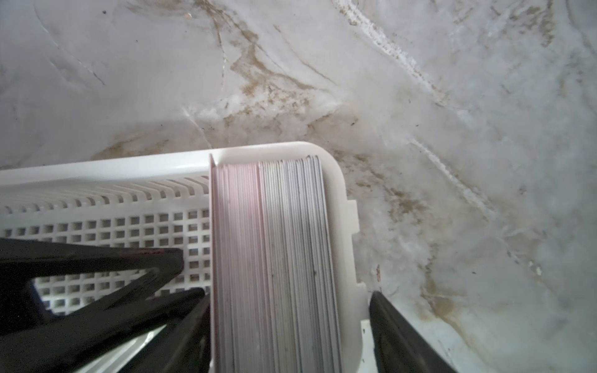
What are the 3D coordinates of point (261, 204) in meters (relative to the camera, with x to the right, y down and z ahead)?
(-0.013, 0.007, 0.082)

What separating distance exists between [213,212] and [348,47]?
14.0 centimetres

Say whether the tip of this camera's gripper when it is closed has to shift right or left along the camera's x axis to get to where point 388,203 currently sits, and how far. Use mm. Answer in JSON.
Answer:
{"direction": "right", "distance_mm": 61}

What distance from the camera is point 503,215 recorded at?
0.436 ft

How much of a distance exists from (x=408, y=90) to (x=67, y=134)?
24.1cm

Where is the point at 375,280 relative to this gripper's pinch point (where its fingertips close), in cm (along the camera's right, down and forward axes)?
(5.0, 0.5, 3.6)

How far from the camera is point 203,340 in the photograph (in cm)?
8.2

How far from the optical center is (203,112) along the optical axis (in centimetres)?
14.6

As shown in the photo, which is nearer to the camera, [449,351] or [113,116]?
[449,351]

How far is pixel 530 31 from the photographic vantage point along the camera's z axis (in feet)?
0.477

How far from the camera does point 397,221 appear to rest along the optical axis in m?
0.135

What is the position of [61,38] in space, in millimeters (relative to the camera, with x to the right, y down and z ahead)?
(-174, -103, 156)

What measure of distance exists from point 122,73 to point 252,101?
0.323 feet

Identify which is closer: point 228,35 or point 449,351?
point 449,351

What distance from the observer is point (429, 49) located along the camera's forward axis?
0.146 m

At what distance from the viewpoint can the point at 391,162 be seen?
0.139m

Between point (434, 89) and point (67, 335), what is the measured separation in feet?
0.689

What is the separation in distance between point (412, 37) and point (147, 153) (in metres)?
0.200

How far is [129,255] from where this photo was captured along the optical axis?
0.105 m

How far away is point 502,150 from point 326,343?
15.8 centimetres

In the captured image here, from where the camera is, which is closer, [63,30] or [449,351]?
[449,351]

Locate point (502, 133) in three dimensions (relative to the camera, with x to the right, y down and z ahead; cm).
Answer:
(13.8, -3.2, 13.8)

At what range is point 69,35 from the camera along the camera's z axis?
0.156 m

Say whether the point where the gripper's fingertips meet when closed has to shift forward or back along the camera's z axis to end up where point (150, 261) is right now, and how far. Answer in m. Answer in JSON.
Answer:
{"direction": "forward", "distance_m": 0.017}

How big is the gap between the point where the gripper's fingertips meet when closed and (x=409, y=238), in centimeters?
8.4
